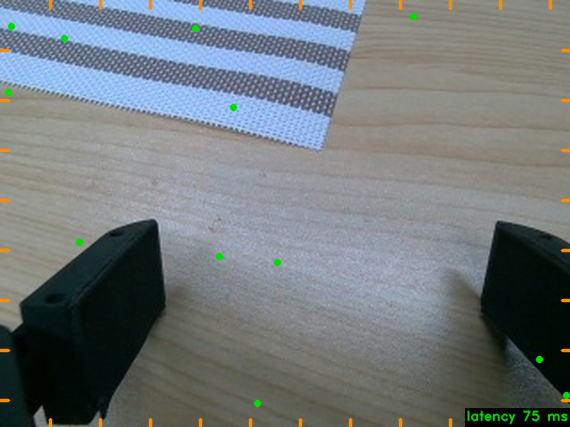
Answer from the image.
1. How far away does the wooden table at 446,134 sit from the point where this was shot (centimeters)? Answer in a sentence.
It's 12.7 cm away.
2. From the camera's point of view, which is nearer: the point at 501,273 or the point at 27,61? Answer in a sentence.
The closer one is the point at 501,273.
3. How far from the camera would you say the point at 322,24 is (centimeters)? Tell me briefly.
Somewhere near 15.4 cm.
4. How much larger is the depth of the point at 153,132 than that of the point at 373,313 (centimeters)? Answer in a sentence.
It's 2.9 cm farther away.
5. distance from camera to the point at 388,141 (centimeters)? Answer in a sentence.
The depth is 12.6 cm.
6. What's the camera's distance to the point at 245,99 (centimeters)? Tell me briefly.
Looks like 13.5 cm.
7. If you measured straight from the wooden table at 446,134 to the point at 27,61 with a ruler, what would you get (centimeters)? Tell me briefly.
Best guess: 15.5 cm.
